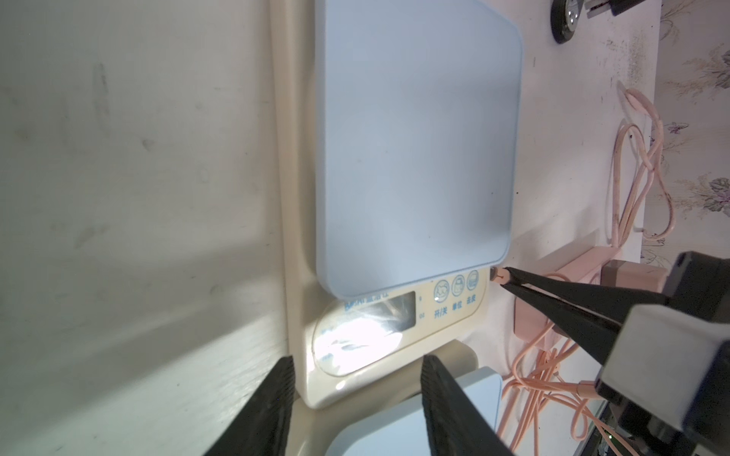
After going 3cm forward, am I still short of the cream plastic electronic scale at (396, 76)? Write 1 for yes and 0 for no. 1
How far is the pink power strip laterally from where the fingertips are? Roughly 24.2cm right for the pink power strip.
What up/down adjustment of the end effector, in its own frame, centers it on the cream plastic electronic scale? The cream plastic electronic scale is 9.1cm up.
Along the line the hand is pointing, how far ahead of the fingertips does the pink power strip lie? Roughly 16.6cm.
Which direction, left or right, aligns the end effector with the cream plastic electronic scale? Right, that's it.
